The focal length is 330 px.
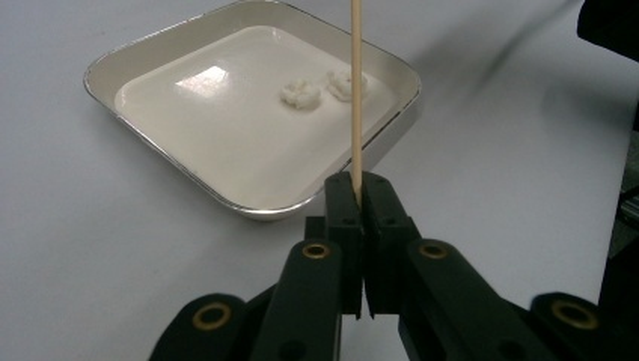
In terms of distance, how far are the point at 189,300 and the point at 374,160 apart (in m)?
0.114

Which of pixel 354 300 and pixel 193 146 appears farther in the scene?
pixel 193 146

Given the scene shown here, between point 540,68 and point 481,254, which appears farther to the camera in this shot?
point 540,68

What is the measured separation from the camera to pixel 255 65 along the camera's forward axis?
0.221 m

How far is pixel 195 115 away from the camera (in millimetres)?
187

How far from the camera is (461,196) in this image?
0.174 metres

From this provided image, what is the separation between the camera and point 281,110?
19.6 centimetres

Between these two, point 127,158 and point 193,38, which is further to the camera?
point 193,38

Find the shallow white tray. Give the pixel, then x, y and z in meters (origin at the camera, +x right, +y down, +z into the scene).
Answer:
(97, 77), at (-0.121, -0.056, 0.177)

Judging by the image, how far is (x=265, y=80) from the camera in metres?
0.212

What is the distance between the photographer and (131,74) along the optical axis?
0.642ft

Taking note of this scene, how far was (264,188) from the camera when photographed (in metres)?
0.161

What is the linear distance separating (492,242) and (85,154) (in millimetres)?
207

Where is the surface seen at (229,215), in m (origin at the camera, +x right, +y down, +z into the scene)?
(-0.042, 0.016, 0.152)

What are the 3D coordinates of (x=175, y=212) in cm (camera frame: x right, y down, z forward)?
(-6.6, 1.5, 14.9)

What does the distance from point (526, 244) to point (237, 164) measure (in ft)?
0.490

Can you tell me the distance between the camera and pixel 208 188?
13.8cm

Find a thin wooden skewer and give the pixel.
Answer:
(354, 91)

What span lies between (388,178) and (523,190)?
77mm
